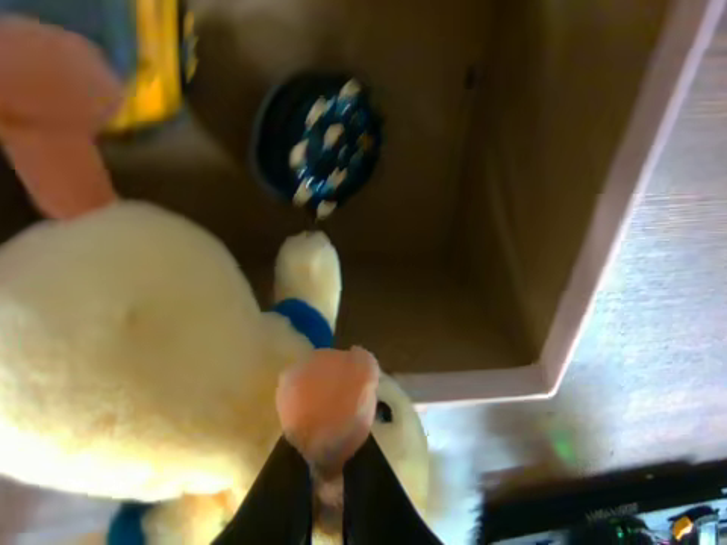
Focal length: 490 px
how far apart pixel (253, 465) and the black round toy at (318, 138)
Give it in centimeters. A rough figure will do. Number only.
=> 12
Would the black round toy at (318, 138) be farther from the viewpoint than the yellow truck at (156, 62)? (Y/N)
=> Y
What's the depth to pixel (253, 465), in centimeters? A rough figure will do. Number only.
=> 9
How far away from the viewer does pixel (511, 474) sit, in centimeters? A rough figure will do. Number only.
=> 37
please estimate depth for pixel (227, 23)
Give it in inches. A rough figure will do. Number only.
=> 7
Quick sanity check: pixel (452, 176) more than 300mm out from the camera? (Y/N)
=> N
